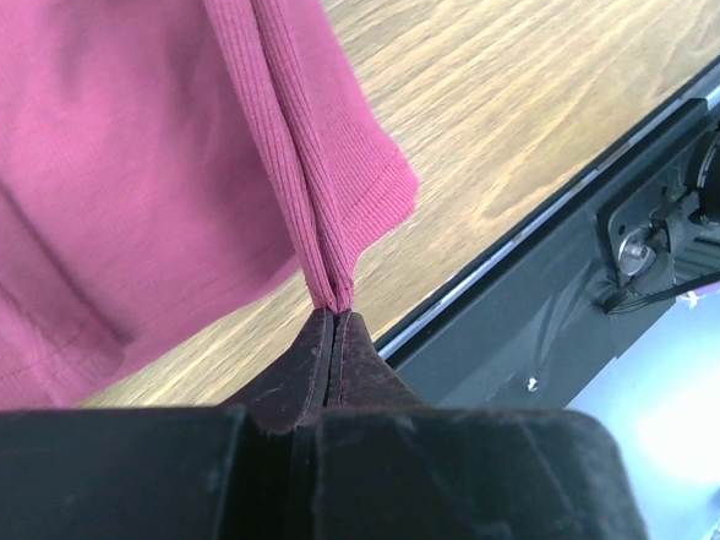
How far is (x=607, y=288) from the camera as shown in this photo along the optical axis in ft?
0.988

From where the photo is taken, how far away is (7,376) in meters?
0.147

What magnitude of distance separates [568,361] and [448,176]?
161 millimetres

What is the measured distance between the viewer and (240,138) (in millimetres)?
160

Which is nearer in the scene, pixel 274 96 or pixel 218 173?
pixel 274 96

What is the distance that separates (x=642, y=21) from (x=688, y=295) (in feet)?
0.677

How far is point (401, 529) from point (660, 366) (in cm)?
40.8

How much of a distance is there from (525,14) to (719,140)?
168 millimetres

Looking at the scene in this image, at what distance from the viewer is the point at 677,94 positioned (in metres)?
0.280

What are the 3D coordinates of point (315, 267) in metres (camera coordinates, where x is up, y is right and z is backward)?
(0.001, -0.014, -0.145)

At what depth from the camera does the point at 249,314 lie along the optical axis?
0.188m

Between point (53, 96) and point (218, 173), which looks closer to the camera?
point (53, 96)

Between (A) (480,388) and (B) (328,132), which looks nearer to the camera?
(B) (328,132)

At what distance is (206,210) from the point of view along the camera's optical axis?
0.537 ft

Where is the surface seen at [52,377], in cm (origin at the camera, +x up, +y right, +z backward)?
(-3.5, -9.9, -15.3)

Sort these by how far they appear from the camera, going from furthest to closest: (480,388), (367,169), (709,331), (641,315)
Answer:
1. (709,331)
2. (641,315)
3. (480,388)
4. (367,169)

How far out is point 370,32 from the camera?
6.99 inches

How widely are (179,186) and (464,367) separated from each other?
0.567ft

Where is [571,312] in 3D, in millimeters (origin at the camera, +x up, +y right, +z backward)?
(-26, 128, -289)

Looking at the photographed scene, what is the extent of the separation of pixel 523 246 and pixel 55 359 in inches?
8.49

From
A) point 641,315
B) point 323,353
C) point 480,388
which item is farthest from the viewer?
point 641,315

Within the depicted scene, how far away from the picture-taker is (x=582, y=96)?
0.241m

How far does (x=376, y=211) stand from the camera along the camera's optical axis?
18.9 centimetres
